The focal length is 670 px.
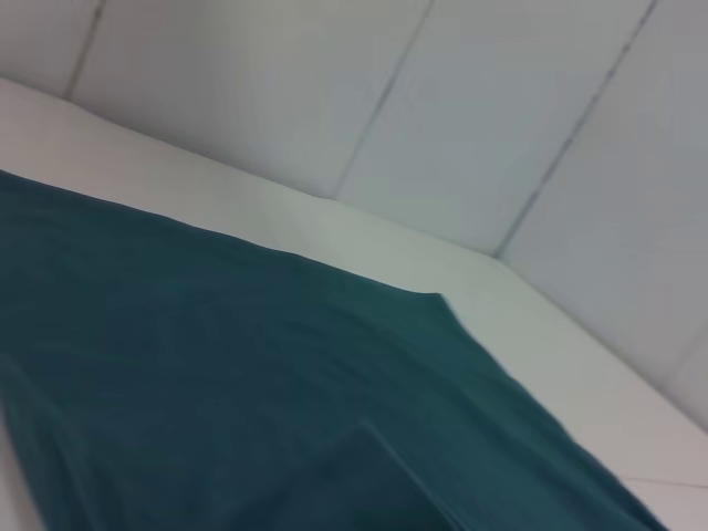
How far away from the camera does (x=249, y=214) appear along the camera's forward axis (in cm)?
77.9

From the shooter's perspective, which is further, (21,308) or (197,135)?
(197,135)

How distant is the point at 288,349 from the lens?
1.703 ft

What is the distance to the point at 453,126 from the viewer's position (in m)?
1.069

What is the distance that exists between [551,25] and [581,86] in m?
0.137

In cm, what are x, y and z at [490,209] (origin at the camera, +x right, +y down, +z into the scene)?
(25.4, -10.7, 119.4)

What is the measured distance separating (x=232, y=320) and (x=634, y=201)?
0.786m

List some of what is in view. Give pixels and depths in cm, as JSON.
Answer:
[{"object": "shirt", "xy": [278, 375], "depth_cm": 47.7}, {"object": "pale panelled wall", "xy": [464, 101], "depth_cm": 105.4}]

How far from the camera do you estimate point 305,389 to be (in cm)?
47.7

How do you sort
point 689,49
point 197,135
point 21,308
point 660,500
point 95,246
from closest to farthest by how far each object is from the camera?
1. point 21,308
2. point 95,246
3. point 660,500
4. point 197,135
5. point 689,49

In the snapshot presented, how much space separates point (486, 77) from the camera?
1.051 metres

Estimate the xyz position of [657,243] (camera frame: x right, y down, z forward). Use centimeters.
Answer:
(46.7, -3.9, 102.4)

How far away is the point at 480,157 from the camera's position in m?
1.125

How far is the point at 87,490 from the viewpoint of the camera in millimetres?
300

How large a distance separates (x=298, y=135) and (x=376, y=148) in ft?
0.434

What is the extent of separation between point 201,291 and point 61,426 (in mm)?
218

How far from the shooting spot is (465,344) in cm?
72.2

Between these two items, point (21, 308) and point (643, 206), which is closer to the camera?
point (21, 308)
